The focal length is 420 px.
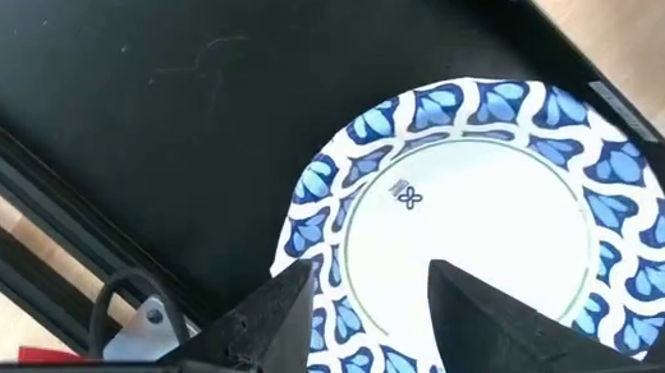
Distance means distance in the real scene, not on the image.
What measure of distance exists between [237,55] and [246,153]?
52 mm

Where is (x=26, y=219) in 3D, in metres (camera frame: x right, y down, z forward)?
(-0.182, 0.019, 0.243)

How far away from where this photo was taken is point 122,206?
0.813 feet

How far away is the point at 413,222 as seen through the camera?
22.6cm

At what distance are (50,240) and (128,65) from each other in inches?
4.52

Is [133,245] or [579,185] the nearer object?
[579,185]

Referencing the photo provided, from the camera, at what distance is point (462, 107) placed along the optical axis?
0.197 m

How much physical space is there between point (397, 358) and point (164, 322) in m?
0.134

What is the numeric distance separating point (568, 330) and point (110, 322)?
0.249m

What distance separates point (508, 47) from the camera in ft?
0.671

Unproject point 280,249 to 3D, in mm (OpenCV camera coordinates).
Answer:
(-28, 35, 225)

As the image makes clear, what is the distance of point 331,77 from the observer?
0.217 metres

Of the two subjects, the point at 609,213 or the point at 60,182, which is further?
the point at 60,182

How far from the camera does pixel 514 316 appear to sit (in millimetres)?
72

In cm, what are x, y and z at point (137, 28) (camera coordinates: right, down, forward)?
(-10.4, -8.4, 22.3)

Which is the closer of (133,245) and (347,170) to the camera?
(347,170)

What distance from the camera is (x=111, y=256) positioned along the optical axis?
0.776 ft

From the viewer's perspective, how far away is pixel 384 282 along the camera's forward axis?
0.234 meters

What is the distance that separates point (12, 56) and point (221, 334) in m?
0.253

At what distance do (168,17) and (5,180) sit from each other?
0.135m

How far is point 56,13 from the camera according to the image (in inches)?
8.88
